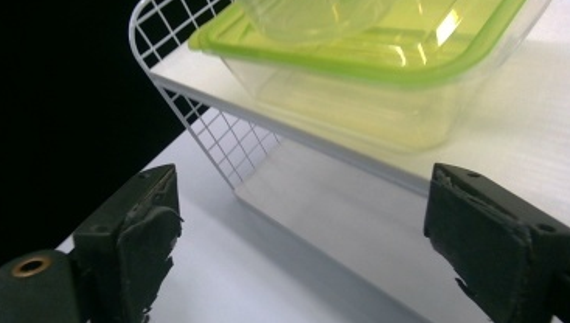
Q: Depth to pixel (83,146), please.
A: Its depth is about 1032 mm.
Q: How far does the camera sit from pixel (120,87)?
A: I'd estimate 1057 mm.
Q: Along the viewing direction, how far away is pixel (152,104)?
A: Its depth is about 1150 mm.
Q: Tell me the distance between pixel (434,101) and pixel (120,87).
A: Somewhere around 1105 mm.
